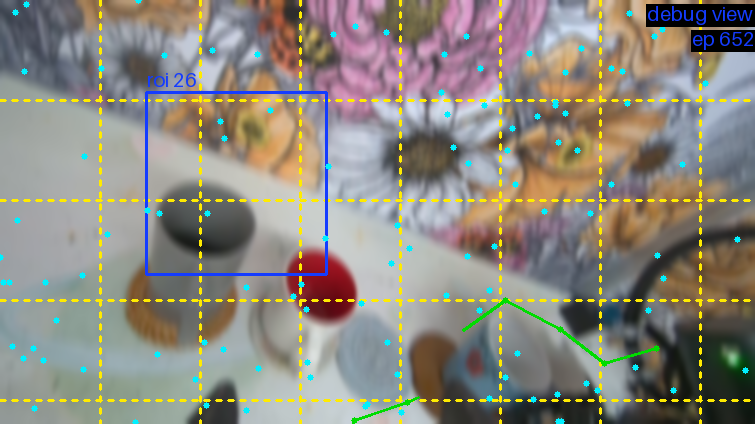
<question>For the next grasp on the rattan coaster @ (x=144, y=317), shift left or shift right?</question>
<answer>Left.</answer>
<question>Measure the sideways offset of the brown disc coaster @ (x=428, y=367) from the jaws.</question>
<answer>0.116 metres to the right.</answer>
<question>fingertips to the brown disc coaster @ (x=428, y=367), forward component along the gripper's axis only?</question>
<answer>Approximately 0.235 metres.</answer>
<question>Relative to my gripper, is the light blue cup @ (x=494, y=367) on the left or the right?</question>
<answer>Right.</answer>
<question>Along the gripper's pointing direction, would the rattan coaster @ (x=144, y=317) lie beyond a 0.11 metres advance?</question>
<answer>Yes.</answer>
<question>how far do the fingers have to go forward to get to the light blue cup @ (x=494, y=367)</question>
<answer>Approximately 0.177 metres.</answer>
